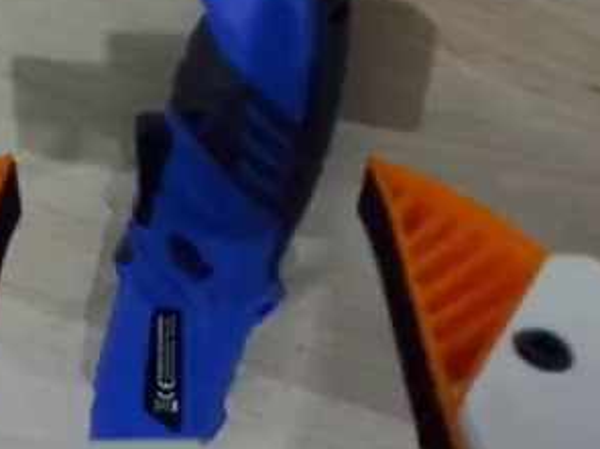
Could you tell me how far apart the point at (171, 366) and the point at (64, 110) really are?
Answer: Approximately 96 millimetres
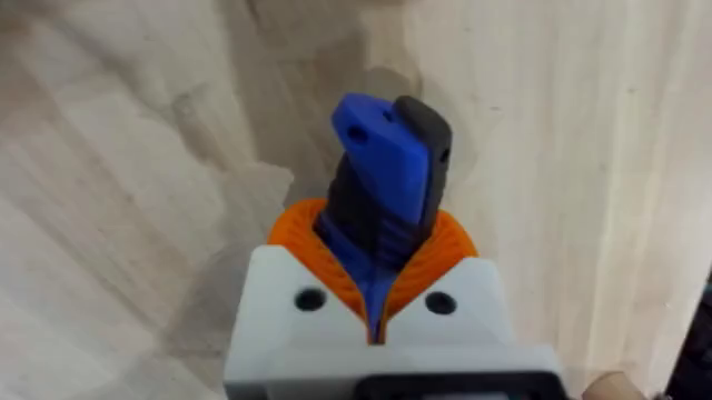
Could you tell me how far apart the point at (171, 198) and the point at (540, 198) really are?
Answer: Approximately 266 millimetres
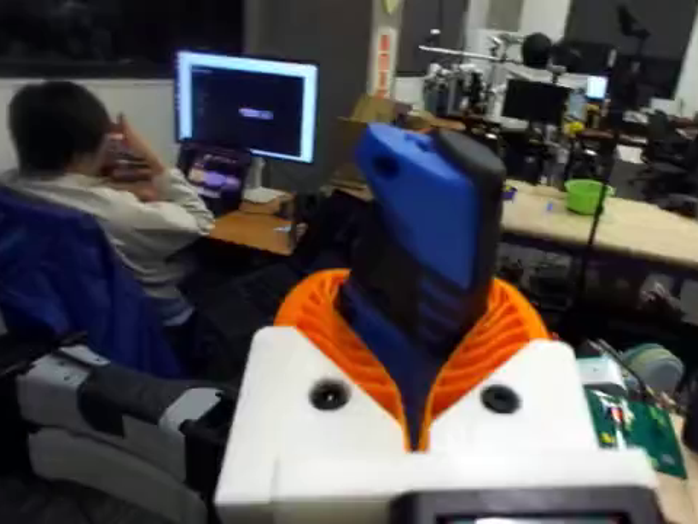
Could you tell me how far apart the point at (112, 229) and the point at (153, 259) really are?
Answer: Approximately 159 millimetres
